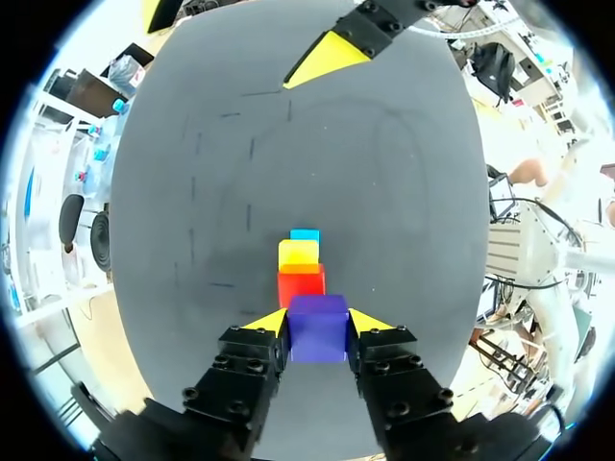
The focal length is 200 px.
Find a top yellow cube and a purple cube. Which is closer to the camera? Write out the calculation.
Top yellow cube: at (293, 252), depth ~ 15.4 cm
Purple cube: at (319, 316), depth ~ 9.6 cm
Comparison: 9.6 < 15.4
Closer to the camera: purple cube
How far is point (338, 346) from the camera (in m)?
0.10
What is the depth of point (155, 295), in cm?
23.3
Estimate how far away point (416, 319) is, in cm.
25.6
